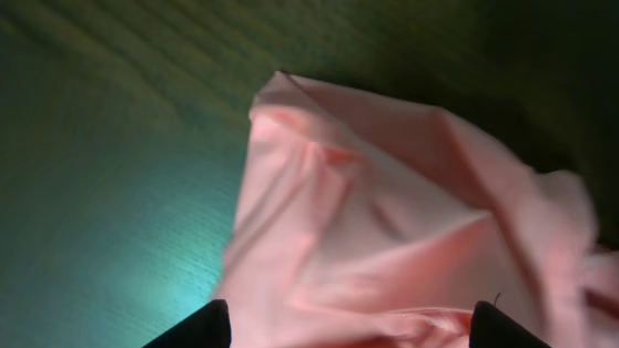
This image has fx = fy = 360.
Is the pink cloth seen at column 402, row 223 left or right of the gripper, and by how much?
=> Right: 2.3 cm.
How far forward is the pink cloth, measured from the fingertips along where the gripper points?
=> 7.0 cm.
